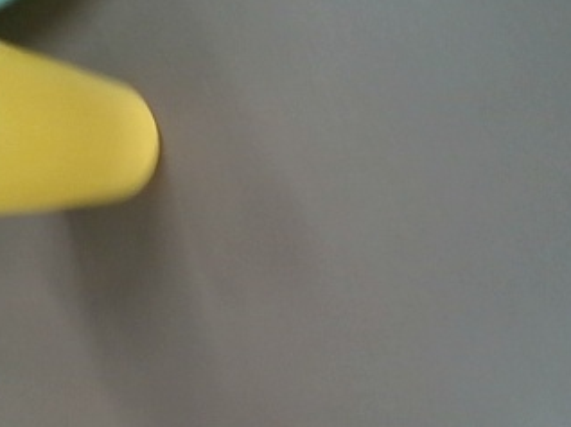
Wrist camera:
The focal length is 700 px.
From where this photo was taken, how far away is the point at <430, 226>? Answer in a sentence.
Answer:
From where the picture was taken, the point at <430, 226> is about 26.9cm away.
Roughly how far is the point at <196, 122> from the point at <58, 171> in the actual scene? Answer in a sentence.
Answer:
The vector from the point at <196, 122> to the point at <58, 171> has a length of 9.5cm.
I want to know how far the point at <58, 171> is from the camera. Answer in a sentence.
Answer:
From the lens, the point at <58, 171> is about 19.2cm away.
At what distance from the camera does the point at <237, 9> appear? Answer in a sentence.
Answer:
In this image, the depth of the point at <237, 9> is roughly 27.7cm.
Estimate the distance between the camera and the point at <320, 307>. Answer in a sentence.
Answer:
In this image, the depth of the point at <320, 307> is roughly 27.4cm.
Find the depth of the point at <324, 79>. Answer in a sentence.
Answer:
Seen from the camera, the point at <324, 79> lies at a depth of 27.3cm.
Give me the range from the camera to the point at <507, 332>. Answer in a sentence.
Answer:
The point at <507, 332> sits 26.6cm from the camera.
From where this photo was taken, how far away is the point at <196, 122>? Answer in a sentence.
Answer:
Measured from the camera, the point at <196, 122> is 28.0cm away.
